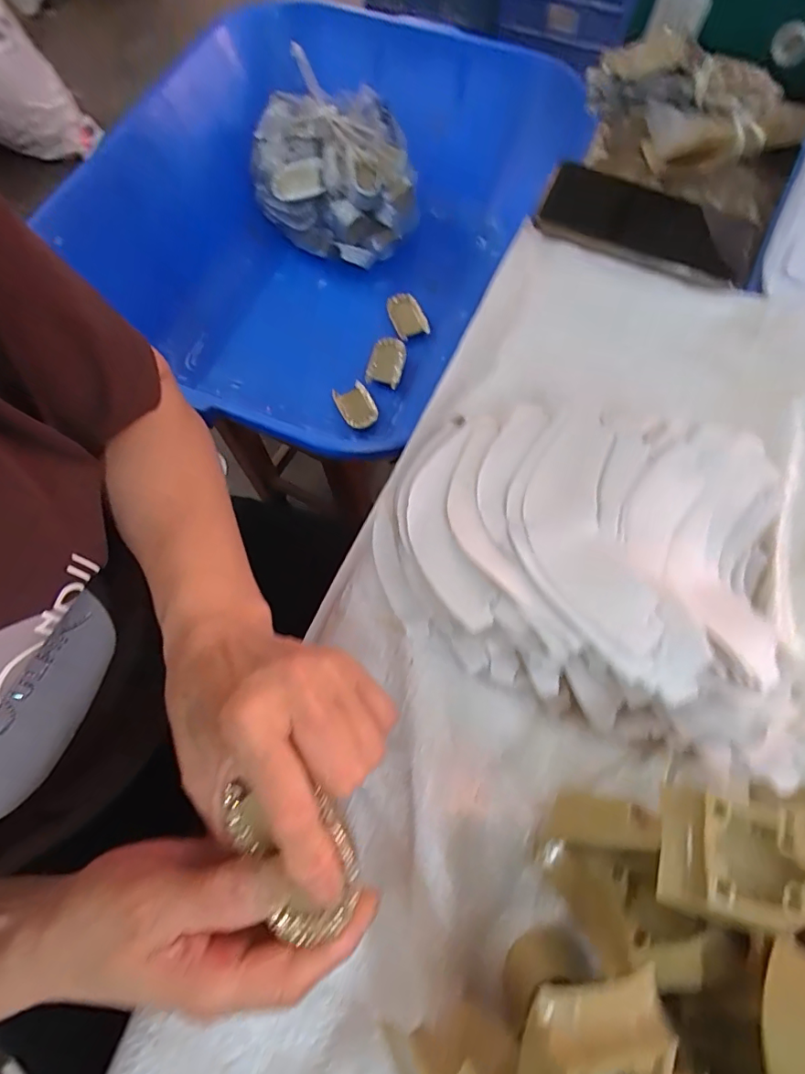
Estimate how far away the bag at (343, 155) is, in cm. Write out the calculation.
Edges: (298, 43), (298, 248)
Real size: about 26.5 cm
Size in the image = 248 - 43 = 205 px
Focal length: about 510 px
Distance = focal length * real size / size in the image = 510 * 26.5 / 205 = 65.9 cm
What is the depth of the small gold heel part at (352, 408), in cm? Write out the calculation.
Edges: (348, 390), (367, 429)
Real size: about 5.3 cm
Size in the image = sqrt((367 - 348)^2 + (429 - 390)^2) = 43 px
Distance = focal length * real size / size in the image = 510 * 5.3 / 43 = 62.9 cm
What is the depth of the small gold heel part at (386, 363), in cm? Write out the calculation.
Edges: (394, 337), (381, 385)
Real size: about 6.3 cm
Size in the image = sqrt((394 - 381)^2 + (385 - 337)^2) = 50 px
Distance = focal length * real size / size in the image = 510 * 6.3 / 50 = 64.3 cm
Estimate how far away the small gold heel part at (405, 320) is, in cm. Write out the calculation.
Edges: (396, 294), (417, 337)
Real size: about 6.2 cm
Size in the image = sqrt((417 - 396)^2 + (337 - 294)^2) = 48 px
Distance = focal length * real size / size in the image = 510 * 6.2 / 48 = 65.9 cm
